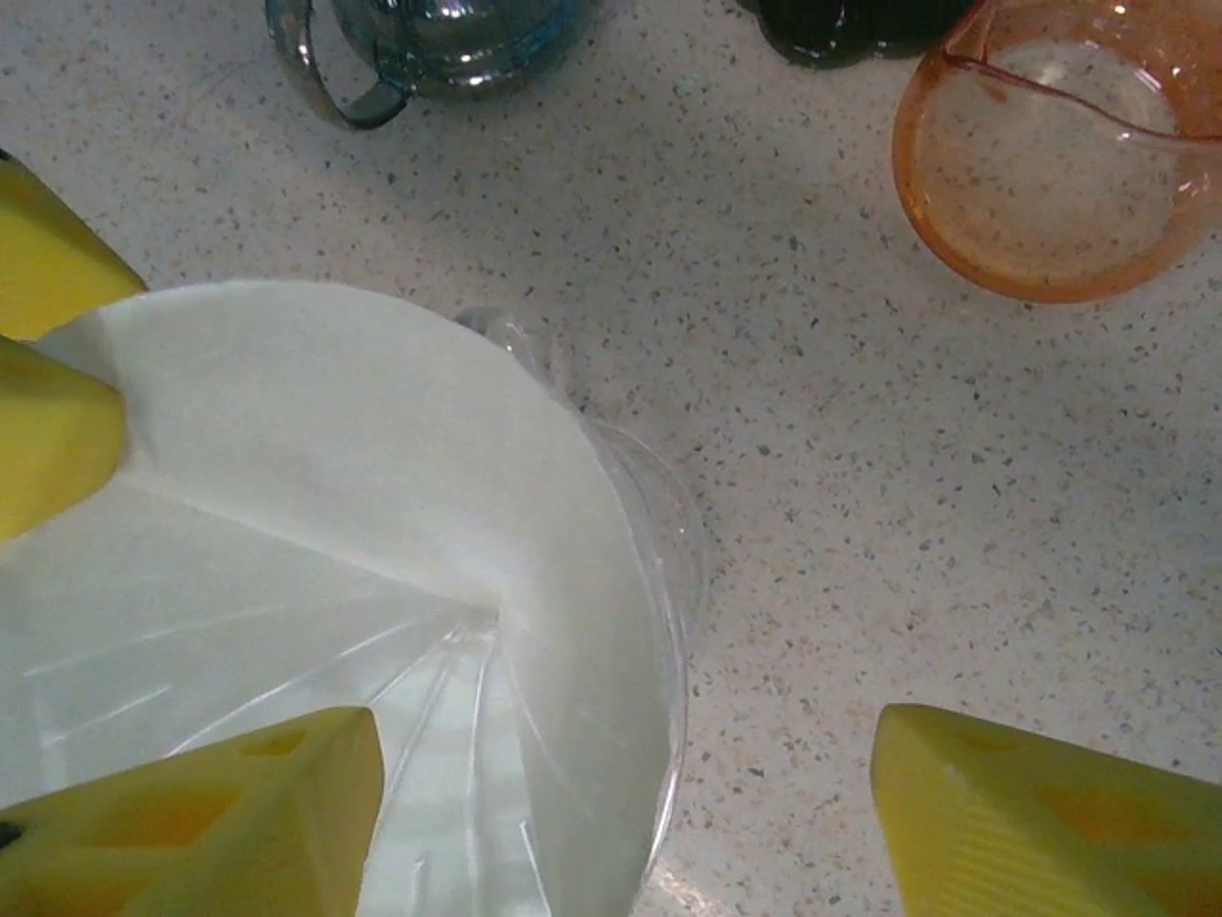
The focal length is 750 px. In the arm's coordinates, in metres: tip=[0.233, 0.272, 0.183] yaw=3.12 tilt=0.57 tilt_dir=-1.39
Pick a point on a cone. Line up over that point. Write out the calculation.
Cone: pixel (344, 440)
Where the gripper would land: (688, 613)
Offset right in the picture: about -0.045 m
Offset up in the picture: about 0.041 m
Picture right, in the arm's axes = (cos(yaw), sin(yaw)) = (cos(3.12), sin(3.12)) = (-1.000, 0.022)
Picture up, in the arm's axes = (-sin(yaw), cos(yaw)) = (-0.022, -1.000)
Move = offset right * picture right + offset up * picture up = -0.045 * (-1.000, 0.022) + 0.041 * (-0.022, -1.000) = (0.044, -0.042) m
Goal = tip + move = (0.233, 0.272) + (0.044, -0.042) = (0.277, 0.230) m
Length of the move = sqrt(0.044^2 + (-0.042)^2) = 0.061 m
Lined up already (within 0.02 m)? 0.061 >= 0.02, so no
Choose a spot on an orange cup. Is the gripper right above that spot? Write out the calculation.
Orange cup: pixel (1070, 165)
Where the gripper would land: (688, 613)
Offset right in the picture: about 0.134 m
Offset up in the picture: about 0.152 m
Picture right, in the arm's axes = (cos(yaw), sin(yaw)) = (cos(3.12), sin(3.12)) = (-1.000, 0.022)
Picture up, in the arm's axes = (-sin(yaw), cos(yaw)) = (-0.022, -1.000)
Move = offset right * picture right + offset up * picture up = 0.134 * (-1.000, 0.022) + 0.152 * (-0.022, -1.000) = (-0.137, -0.149) m
Goal = tip + move = (0.233, 0.272) + (-0.137, -0.149) = (0.096, 0.123) m
Length of the move = sqrt((-0.137)^2 + (-0.149)^2) = 0.202 m
Lined up (within 0.02 m)? 0.202 >= 0.02, so no
